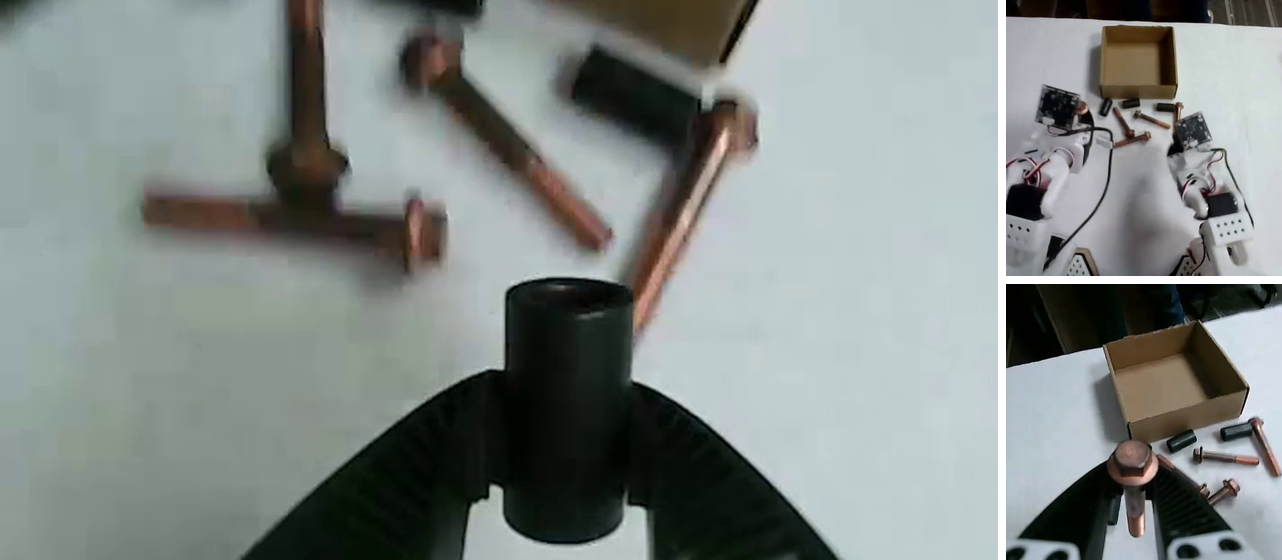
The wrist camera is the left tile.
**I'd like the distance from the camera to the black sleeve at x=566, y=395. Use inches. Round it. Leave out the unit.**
5

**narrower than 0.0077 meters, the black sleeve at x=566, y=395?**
nope

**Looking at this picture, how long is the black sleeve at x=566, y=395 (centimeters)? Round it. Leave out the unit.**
4

